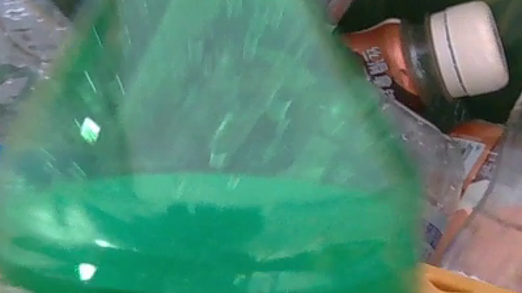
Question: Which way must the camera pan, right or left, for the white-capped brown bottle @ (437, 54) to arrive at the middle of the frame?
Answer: right

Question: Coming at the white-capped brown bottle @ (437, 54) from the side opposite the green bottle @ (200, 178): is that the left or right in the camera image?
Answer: right

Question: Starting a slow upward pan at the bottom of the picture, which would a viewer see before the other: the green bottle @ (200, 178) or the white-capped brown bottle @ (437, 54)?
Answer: the green bottle

